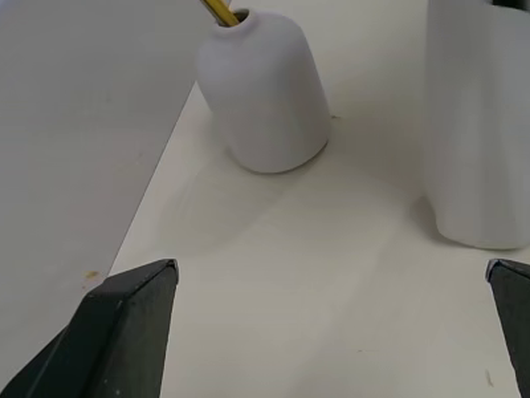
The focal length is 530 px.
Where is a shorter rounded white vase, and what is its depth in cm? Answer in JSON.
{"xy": [263, 89], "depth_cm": 31.2}
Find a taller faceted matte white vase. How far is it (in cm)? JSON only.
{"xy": [502, 92], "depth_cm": 21.0}
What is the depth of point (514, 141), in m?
0.23
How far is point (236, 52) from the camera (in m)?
0.31
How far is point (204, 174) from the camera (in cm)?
39.9
